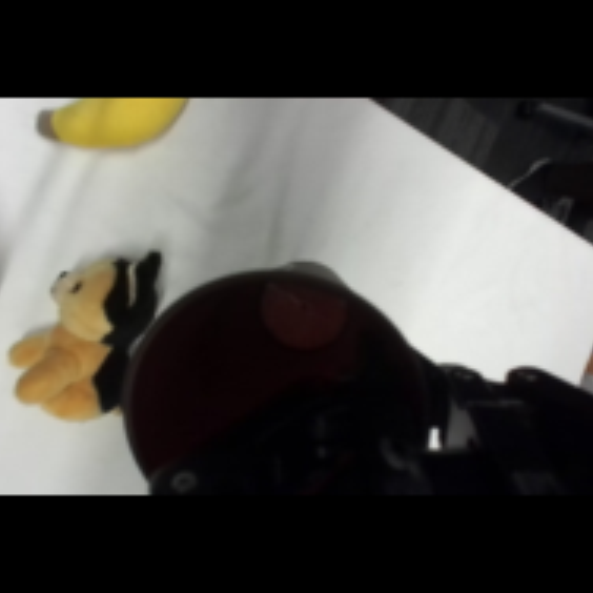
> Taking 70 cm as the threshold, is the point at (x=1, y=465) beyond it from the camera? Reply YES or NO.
NO.
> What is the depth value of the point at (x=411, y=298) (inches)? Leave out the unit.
16.4
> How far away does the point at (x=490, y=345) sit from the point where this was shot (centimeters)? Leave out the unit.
45.8
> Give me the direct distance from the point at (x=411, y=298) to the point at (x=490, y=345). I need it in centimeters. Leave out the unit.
13.3
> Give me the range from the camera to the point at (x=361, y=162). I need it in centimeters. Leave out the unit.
38.4
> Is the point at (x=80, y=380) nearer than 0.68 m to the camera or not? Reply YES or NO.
YES.
